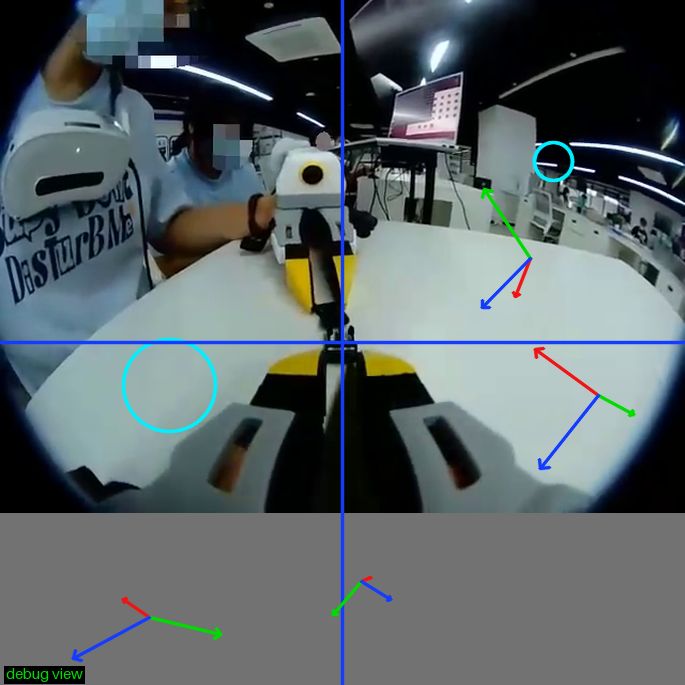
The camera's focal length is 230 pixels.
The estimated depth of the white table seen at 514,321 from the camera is 15.4 cm.
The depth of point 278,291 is 20.6 cm.
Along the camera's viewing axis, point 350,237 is 23.2 cm out.
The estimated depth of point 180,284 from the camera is 20.5 cm.
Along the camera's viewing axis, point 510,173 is 324.0 cm out.
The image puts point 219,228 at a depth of 32.7 cm.
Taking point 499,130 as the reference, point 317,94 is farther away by 75.6 cm.
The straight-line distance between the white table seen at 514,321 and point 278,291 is 22.3 cm.
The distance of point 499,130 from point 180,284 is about 496.2 cm.
